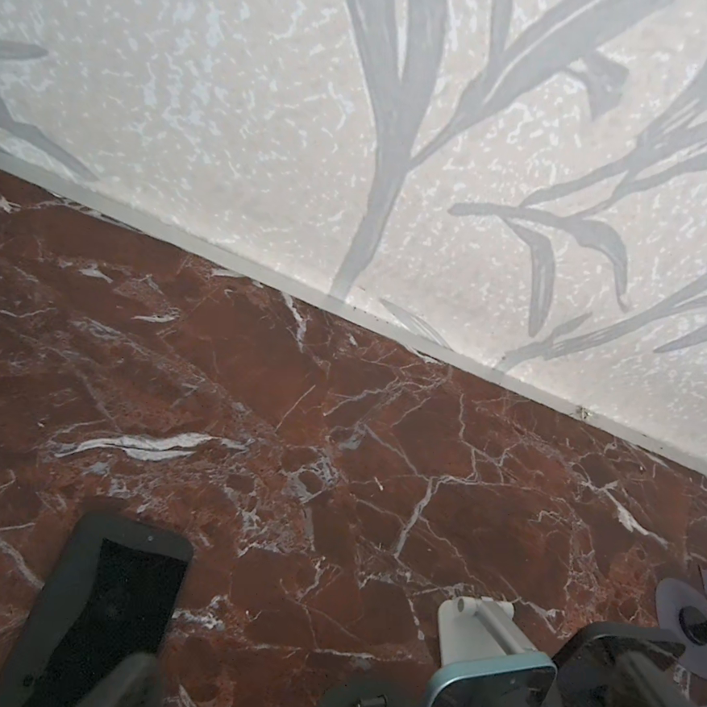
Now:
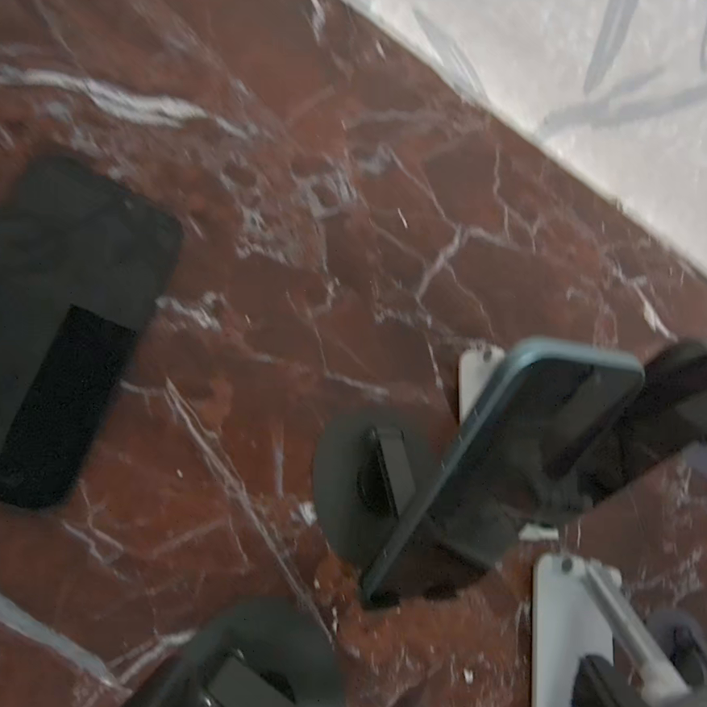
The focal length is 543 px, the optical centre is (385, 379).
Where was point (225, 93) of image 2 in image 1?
[227, 415]
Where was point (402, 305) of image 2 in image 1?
[383, 567]
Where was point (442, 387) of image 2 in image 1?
[423, 639]
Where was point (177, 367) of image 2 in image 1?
[188, 672]
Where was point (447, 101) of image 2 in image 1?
[412, 367]
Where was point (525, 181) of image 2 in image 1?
[488, 419]
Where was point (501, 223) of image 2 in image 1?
[469, 465]
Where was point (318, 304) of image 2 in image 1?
[307, 584]
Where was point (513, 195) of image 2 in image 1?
[478, 435]
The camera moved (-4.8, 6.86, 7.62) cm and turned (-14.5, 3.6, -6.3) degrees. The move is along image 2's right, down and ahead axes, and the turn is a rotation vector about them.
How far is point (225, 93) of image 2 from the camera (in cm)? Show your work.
Match in image 1: (227, 415)
Lens distortion: small, but non-square pixels can throw off triangulation
Depth by eye: about 32.8 cm
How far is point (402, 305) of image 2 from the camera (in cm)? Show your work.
Match in image 1: (383, 567)
Lens distortion: small, but non-square pixels can throw off triangulation
Depth by eye: about 35.1 cm
